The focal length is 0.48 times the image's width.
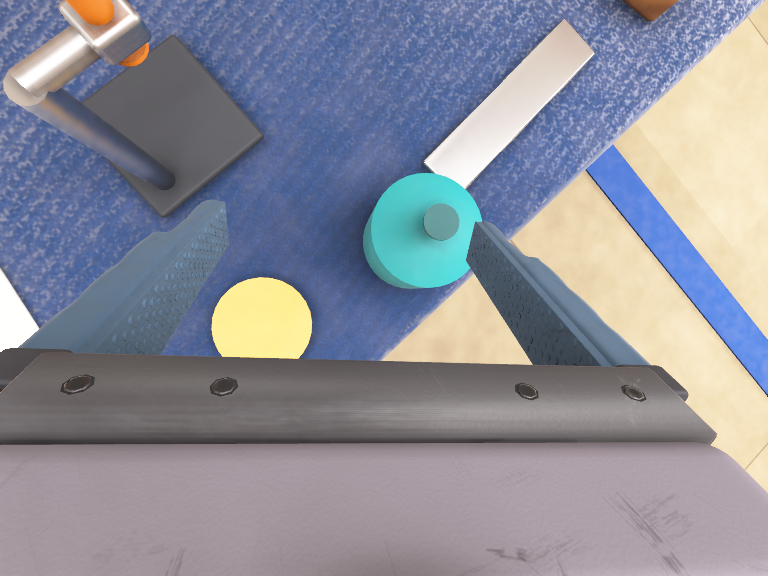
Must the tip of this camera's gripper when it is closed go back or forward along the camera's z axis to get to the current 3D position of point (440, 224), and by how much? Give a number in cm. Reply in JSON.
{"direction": "forward", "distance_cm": 6.5}

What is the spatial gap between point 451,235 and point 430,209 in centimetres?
2.4

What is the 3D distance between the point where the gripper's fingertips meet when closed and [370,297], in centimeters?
17.5

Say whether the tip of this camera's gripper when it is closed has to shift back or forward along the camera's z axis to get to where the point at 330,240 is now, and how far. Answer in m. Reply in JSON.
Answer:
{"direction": "forward", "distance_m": 0.166}

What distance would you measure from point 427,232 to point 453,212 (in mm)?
24

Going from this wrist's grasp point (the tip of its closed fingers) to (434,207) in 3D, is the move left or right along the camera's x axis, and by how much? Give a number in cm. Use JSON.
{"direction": "right", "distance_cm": 5.1}

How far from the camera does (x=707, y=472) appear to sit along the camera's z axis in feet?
0.21

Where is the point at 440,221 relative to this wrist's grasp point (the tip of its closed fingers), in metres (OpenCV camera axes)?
(0.056, -0.017, 0.065)

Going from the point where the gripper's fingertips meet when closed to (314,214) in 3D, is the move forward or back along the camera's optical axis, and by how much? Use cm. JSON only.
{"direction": "forward", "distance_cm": 16.4}

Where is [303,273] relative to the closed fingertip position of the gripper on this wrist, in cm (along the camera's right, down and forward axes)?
(-6.1, 1.6, 16.2)

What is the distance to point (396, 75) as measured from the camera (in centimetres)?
38.2

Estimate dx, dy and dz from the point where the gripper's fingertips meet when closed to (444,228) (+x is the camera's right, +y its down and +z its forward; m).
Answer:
(0.059, -0.012, 0.065)

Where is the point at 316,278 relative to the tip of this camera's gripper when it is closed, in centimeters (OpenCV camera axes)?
(-4.9, 2.0, 16.3)

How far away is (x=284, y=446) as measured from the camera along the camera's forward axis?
0.06 metres

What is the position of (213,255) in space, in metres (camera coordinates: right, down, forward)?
(-0.077, -0.015, 0.174)

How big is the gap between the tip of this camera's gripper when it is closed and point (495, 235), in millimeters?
73

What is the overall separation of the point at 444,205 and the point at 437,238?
0.94 inches

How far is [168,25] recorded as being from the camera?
353mm

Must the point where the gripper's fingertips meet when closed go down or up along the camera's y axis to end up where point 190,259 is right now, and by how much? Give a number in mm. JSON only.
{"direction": "down", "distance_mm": 19}

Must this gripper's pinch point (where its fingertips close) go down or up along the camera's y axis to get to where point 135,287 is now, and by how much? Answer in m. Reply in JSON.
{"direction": "down", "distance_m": 0.029}
